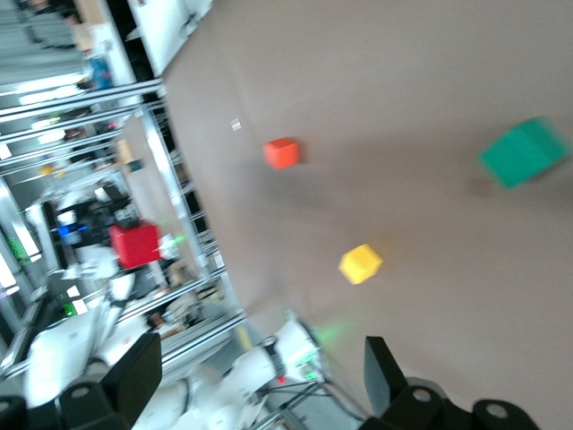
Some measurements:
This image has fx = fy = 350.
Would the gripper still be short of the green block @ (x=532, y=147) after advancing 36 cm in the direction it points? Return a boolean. false
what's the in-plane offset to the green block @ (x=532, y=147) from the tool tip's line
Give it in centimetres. 24.6 cm to the right, then 10.6 cm up
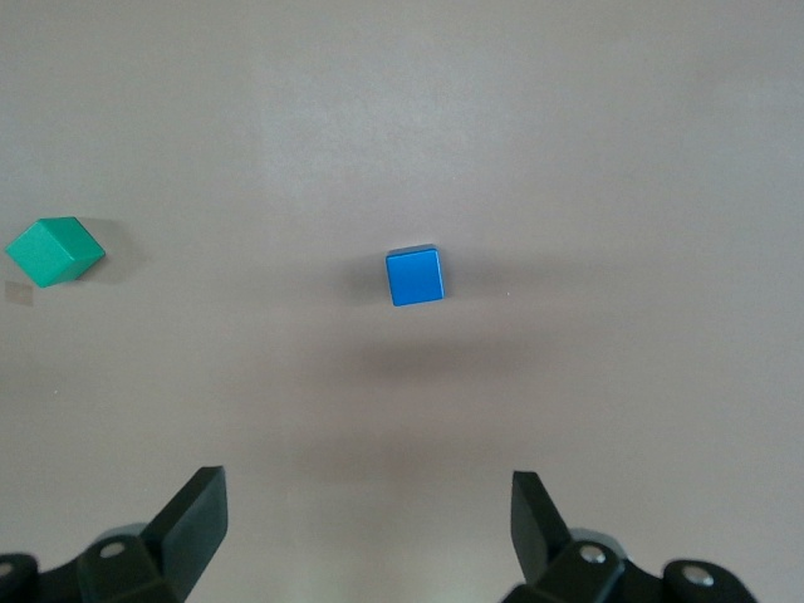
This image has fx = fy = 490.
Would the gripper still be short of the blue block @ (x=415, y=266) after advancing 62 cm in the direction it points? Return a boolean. false
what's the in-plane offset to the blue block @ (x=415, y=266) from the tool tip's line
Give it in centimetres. 2.3 cm to the right, then 5.9 cm up
